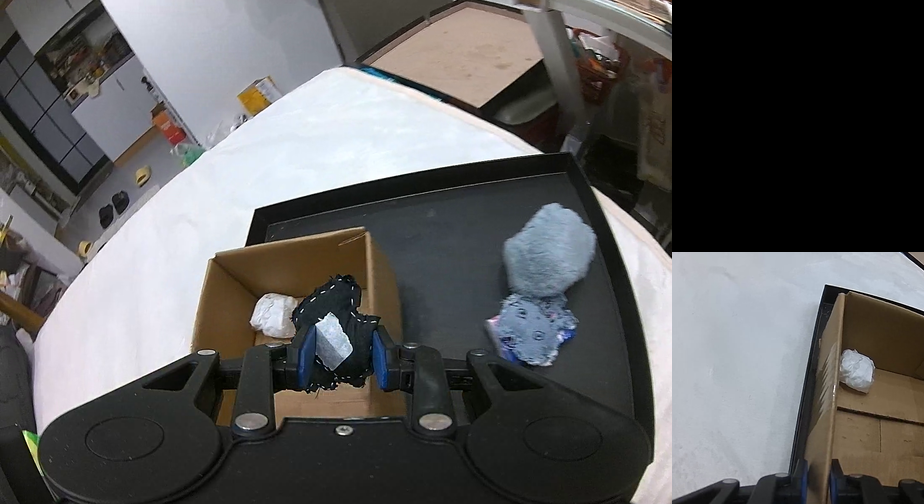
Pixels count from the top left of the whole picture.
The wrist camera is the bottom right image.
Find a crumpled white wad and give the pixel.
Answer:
(857, 371)

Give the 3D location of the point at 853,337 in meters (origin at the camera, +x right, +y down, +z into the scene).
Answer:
(0.060, -0.045, 0.253)

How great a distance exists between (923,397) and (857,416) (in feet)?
0.32

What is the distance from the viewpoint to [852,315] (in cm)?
23.2

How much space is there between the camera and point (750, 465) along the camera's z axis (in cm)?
21.4

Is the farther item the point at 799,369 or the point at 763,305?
the point at 763,305

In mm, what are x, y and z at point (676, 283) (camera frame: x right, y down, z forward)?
(-230, -183, 387)

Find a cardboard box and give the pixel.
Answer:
(886, 399)

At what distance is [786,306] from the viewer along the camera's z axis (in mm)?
360

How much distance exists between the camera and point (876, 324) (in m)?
0.24

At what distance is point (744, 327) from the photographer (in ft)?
1.07

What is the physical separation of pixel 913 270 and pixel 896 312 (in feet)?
1.26

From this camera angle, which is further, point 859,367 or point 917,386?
point 917,386

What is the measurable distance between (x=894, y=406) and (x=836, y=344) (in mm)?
124

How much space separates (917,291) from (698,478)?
509 mm

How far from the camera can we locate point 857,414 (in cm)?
24.8

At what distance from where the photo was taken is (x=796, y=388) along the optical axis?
10.72 inches

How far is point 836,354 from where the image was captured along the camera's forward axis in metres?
0.17

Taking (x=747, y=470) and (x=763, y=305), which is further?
(x=763, y=305)
